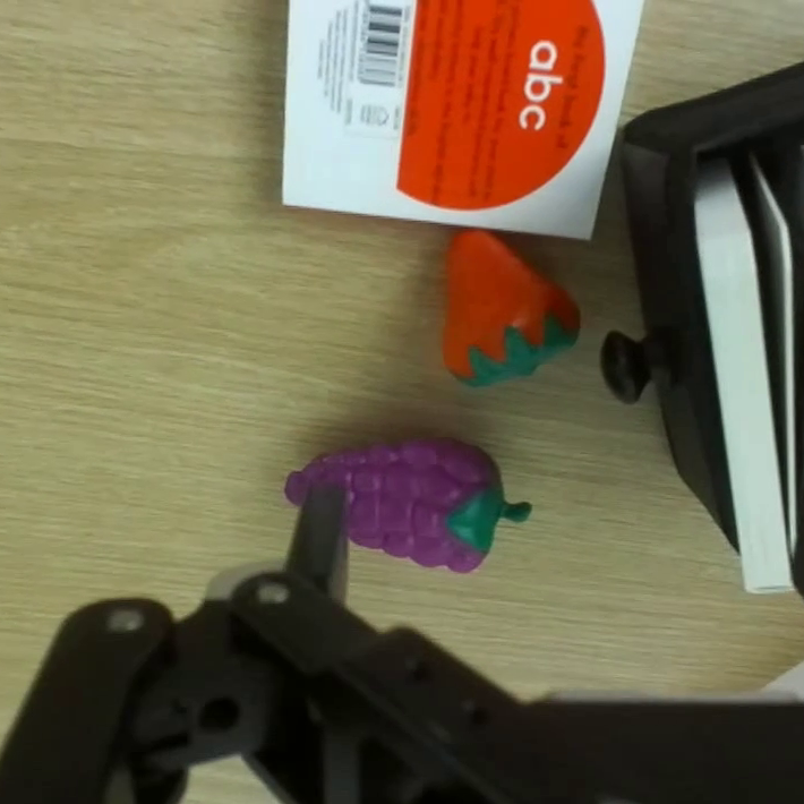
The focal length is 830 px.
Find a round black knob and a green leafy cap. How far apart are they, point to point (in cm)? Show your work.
Round black knob: pixel (627, 366), depth ≈ 25.4 cm
Green leafy cap: pixel (523, 356), depth ≈ 25.3 cm
Gap in the image plane ≈ 3.2 cm
Depth gap = 25.4 - 25.3 = 0.1 cm
Straight-line distance = √(gap in the image plane² + depth gap²) = √(3.2² + 0.1²) = 3.2 cm
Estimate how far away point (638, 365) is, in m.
0.255
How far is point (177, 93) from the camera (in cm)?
26.4
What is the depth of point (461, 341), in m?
0.258
